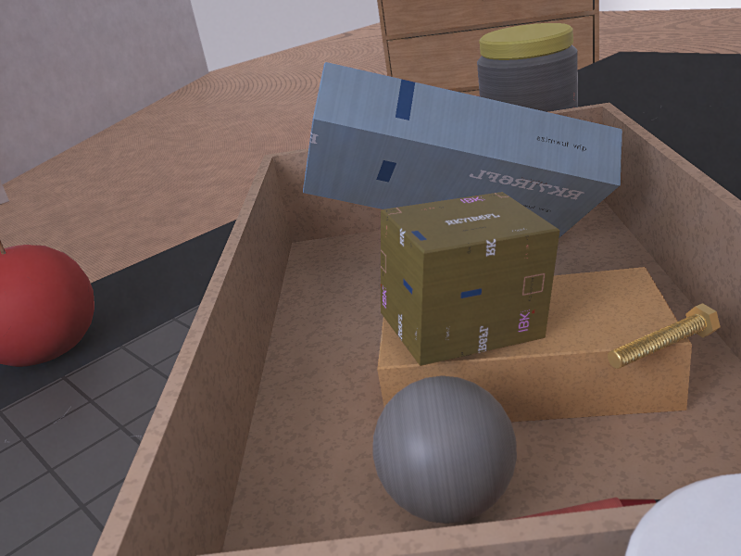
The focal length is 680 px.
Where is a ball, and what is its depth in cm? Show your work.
Position in the image: (445, 449)
Endpoints: (373, 449), (516, 449)
Span in pixels = 516 - 373 = 143 px
True span: about 5.4 cm
Depth = focal length * true span / span in pixels = 680 * 5.4 / 143 = 25.7 cm
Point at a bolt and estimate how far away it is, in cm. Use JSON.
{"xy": [667, 336], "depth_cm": 28.5}
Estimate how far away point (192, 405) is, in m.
0.267
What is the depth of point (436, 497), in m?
0.246
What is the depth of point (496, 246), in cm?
27.7
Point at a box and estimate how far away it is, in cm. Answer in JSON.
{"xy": [466, 275], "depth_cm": 27.8}
